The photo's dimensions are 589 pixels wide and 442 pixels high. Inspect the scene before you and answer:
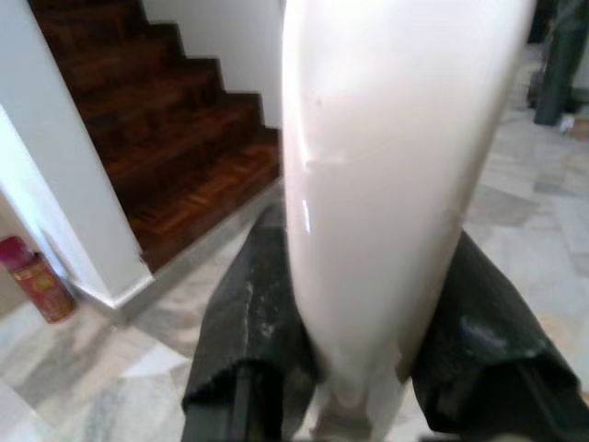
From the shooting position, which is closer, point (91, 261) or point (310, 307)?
point (310, 307)

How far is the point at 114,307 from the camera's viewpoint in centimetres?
109.8

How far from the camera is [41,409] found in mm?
949

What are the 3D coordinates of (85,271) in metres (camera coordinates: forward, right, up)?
(1.086, -0.615, -0.162)

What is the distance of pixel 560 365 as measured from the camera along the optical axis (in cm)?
6.5

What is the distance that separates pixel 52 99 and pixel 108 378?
0.722 meters

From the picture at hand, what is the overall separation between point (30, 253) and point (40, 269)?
0.054 meters

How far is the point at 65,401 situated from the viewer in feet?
3.130

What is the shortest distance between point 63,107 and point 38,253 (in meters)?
0.500

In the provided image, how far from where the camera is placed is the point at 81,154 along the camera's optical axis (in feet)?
3.065

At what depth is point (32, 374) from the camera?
1042 millimetres

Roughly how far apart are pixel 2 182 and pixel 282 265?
134.7cm

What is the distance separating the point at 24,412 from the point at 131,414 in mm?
293

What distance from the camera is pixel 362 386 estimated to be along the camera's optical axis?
0.064m

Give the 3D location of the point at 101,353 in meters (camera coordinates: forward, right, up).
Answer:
(1.066, -0.556, -0.395)

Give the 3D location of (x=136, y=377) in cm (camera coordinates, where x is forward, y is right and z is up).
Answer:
(98.5, -42.1, -42.9)

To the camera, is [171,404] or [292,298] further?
[171,404]

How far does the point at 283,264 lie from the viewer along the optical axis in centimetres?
6.1

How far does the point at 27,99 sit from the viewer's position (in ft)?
2.750

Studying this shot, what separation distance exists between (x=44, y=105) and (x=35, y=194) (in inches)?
9.67

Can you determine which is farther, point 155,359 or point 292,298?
point 155,359
